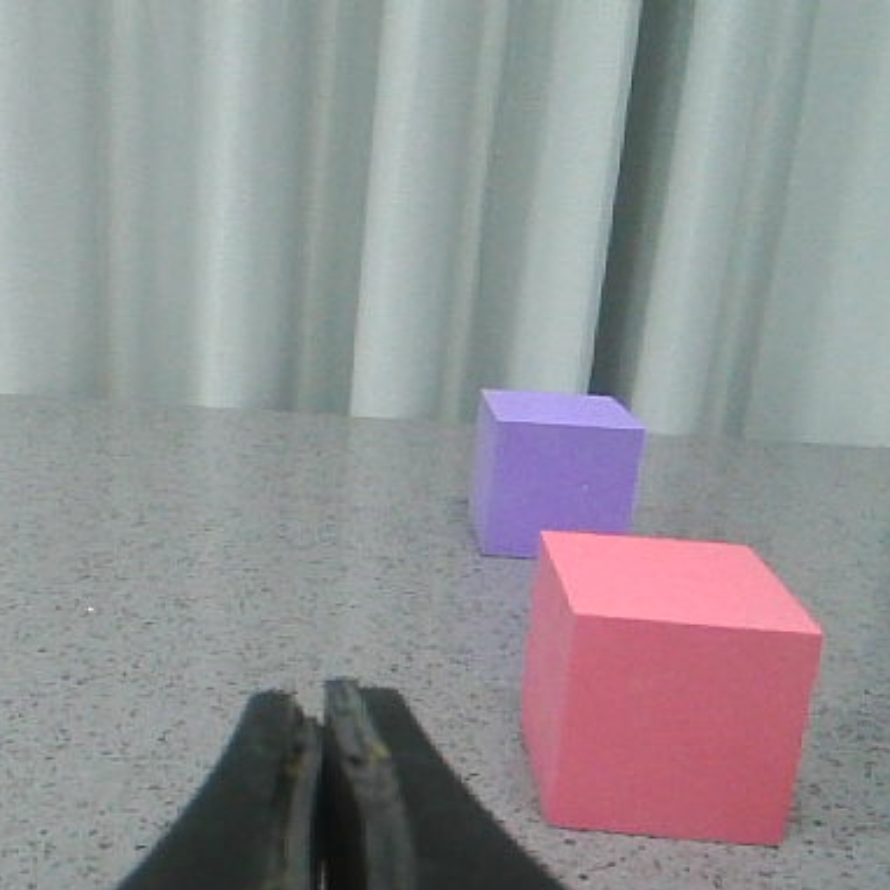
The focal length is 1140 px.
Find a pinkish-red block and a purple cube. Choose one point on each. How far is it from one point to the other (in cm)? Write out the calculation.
Pinkish-red block: at (672, 653), depth ~ 28.1 cm
Purple cube: at (557, 455), depth ~ 47.3 cm
Gap in the image plane ~ 5.9 cm
Depth gap = 47.3 - 28.1 = 19.2 cm
Straight-line distance = sqrt(gap in the image plane**2 + depth gap**2) = sqrt(5.9**2 + 19.2**2) = 20.1 cm
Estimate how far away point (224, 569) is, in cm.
45.7
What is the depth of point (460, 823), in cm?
8.9
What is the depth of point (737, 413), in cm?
75.0
